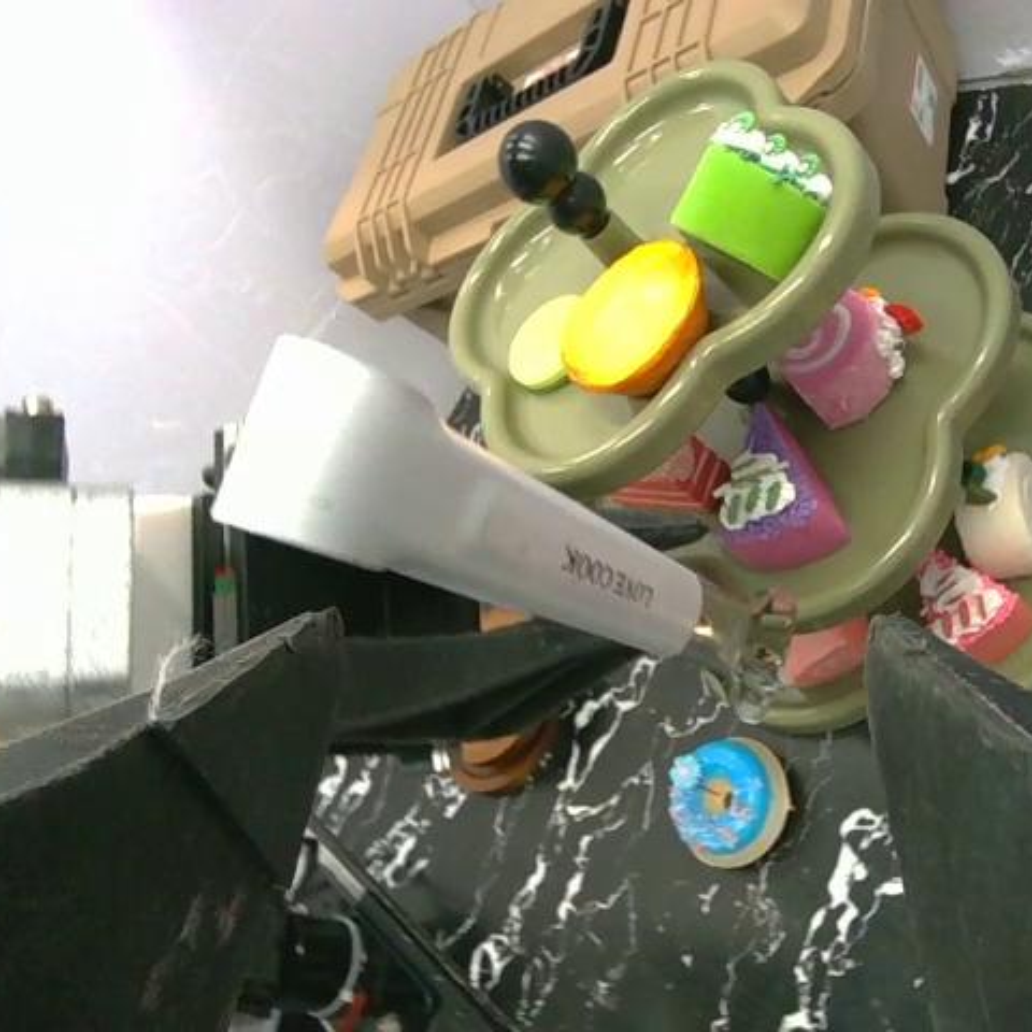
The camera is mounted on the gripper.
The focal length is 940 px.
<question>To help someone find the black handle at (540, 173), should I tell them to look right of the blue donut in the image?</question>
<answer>no</answer>
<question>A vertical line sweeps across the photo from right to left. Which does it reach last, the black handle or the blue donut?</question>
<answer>the black handle</answer>
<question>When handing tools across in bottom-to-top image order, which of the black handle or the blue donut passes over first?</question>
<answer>the blue donut</answer>
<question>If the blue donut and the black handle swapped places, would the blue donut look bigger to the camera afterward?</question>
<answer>yes</answer>
